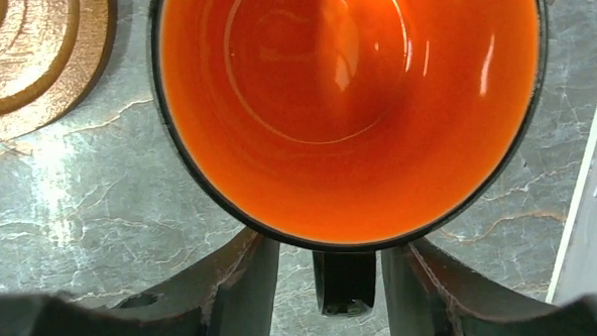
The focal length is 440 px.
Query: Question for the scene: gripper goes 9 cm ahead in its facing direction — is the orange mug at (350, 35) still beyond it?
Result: nope
